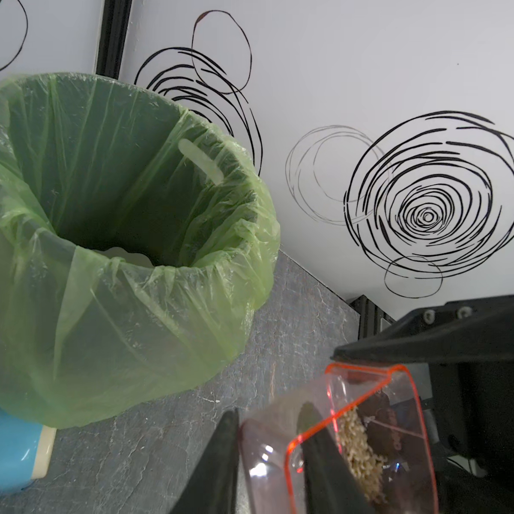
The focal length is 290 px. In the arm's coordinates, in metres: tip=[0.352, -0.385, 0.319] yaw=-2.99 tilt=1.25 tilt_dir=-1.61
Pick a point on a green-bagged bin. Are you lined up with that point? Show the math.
Green-bagged bin: at (88, 166)
Where the gripper would land if lowered straight down: (115, 498)
Error right in the picture ~ -0.131 m
Error up in the picture ~ 0.231 m
Picture right, in the arm's axes = (cos(yaw), sin(yaw)) = (cos(-2.99), sin(-2.99)) = (-0.989, -0.151)
Picture up, in the arm's axes = (-sin(yaw), cos(yaw)) = (0.151, -0.989)
Move = error right * picture right + error up * picture up = -0.131 * (-0.989, -0.151) + 0.231 * (0.151, -0.989) = (0.164, -0.209) m
Target = tip + move = (0.352, -0.385) + (0.164, -0.209) = (0.516, -0.594) m
Length of the move = sqrt(0.164**2 + (-0.209)**2) = 0.266 m
Lined up (within 0.02 m)? 0.266 >= 0.02, so no
